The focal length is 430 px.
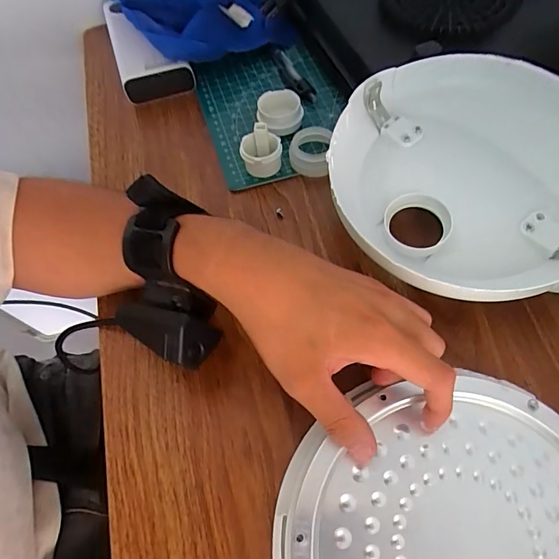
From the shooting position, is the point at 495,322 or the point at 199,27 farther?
the point at 199,27

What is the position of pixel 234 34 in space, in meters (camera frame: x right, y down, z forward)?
(-0.044, -0.246, 0.466)

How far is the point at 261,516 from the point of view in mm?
244

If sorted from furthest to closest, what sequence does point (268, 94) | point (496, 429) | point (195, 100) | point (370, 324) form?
point (195, 100), point (268, 94), point (496, 429), point (370, 324)

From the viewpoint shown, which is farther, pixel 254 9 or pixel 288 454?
pixel 254 9

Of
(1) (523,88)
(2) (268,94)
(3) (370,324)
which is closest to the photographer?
(3) (370,324)

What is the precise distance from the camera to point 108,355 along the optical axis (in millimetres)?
310

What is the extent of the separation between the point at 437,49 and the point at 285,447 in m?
0.326

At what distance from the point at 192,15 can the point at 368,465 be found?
1.481ft

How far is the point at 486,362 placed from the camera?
28.4 centimetres

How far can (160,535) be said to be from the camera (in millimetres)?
243

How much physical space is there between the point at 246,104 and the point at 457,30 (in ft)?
0.661

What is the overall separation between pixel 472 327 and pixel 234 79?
341 millimetres

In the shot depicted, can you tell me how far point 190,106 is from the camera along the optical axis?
45.2cm

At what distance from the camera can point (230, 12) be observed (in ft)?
1.513

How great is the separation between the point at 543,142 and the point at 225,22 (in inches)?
12.95

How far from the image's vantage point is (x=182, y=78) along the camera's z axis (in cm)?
44.7

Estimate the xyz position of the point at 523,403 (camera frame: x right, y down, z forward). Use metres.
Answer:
(0.146, 0.074, 0.242)

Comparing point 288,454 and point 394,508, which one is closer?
point 394,508

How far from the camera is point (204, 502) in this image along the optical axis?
0.251m

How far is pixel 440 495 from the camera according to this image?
22.5 cm

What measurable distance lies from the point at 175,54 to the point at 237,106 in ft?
0.247

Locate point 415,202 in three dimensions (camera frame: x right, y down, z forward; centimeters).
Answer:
(10.0, -5.5, 31.5)
